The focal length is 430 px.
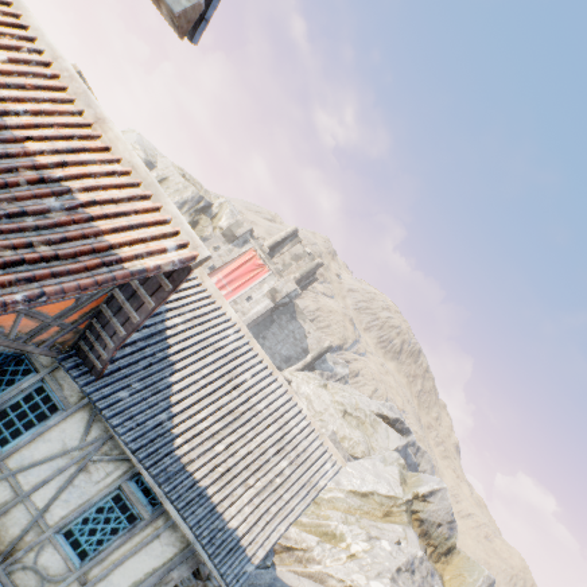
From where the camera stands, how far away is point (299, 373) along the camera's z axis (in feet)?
142

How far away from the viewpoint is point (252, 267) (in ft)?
143

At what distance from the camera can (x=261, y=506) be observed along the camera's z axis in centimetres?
824

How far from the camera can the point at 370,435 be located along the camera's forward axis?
1494 inches

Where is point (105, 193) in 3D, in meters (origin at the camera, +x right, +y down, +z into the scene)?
(-2.39, -1.24, 5.96)

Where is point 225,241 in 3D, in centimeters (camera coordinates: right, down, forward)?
(-659, -484, 4445)

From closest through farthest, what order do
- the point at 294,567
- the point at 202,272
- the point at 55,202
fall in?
the point at 55,202 → the point at 202,272 → the point at 294,567

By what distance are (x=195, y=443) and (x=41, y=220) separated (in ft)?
16.1

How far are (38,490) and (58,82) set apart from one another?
6.63m

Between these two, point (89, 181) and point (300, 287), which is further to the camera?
point (300, 287)

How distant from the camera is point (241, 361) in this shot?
1003cm

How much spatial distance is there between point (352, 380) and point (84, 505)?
69.4 meters

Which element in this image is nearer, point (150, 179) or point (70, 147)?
point (70, 147)

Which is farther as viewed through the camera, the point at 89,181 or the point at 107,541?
the point at 107,541

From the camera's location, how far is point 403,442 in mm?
39300

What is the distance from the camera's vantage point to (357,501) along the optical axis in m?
27.5

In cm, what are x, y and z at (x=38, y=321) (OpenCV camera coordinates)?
(-366, 45, 652)

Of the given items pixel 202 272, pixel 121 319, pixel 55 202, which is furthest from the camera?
pixel 202 272

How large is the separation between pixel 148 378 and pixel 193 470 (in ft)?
6.59

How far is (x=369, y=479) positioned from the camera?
29.1 meters

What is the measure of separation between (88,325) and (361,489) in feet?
84.6

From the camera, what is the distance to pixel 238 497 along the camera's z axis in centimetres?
806

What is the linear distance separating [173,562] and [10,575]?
273 centimetres
